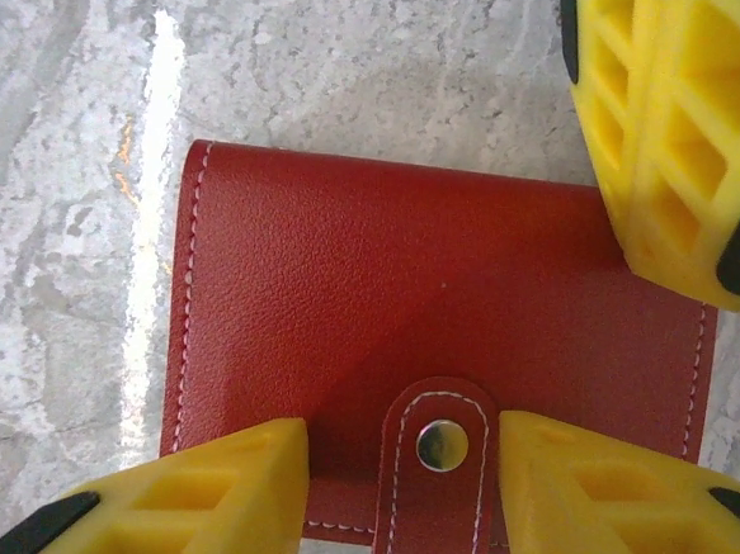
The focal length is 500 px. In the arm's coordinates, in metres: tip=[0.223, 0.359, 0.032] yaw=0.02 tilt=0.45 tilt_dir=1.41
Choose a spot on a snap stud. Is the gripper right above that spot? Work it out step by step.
Snap stud: pixel (443, 445)
Going straight down, the gripper lands at: (403, 437)
Offset right in the image ≈ 0.007 m
Offset up in the image ≈ 0.000 m
Image right, in the arm's axes = (cos(yaw), sin(yaw)) = (cos(0.02), sin(0.02)) = (1.000, 0.020)
Image up, in the arm's axes = (-sin(yaw), cos(yaw)) = (-0.020, 1.000)
Move = offset right × image right + offset up × image up = 0.007 × (1.000, 0.020) + 0.000 × (-0.020, 1.000) = (0.007, 0.000) m
New position = tip + move = (0.223, 0.359) + (0.007, 0.000) = (0.230, 0.359) m
Distance to move = √(0.007² + 0.000²) = 0.007 m
Lined up (within 0.02 m)? 0.007 < 0.02, so yes
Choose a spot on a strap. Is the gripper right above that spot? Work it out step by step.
Strap: pixel (409, 516)
Going straight down, the gripper lands at: (403, 437)
Offset right in the image ≈ 0.001 m
Offset up in the image ≈ -0.015 m
Image right, in the arm's axes = (cos(yaw), sin(yaw)) = (cos(0.02), sin(0.02)) = (1.000, 0.020)
Image up, in the arm's axes = (-sin(yaw), cos(yaw)) = (-0.020, 1.000)
Move = offset right × image right + offset up × image up = 0.001 × (1.000, 0.020) + (-0.015) × (-0.020, 1.000) = (0.001, -0.015) m
New position = tip + move = (0.223, 0.359) + (0.001, -0.015) = (0.224, 0.344) m
Distance to move = √(0.001² + (-0.015)²) = 0.015 m
Lined up (within 0.02 m)? 0.015 < 0.02, so yes
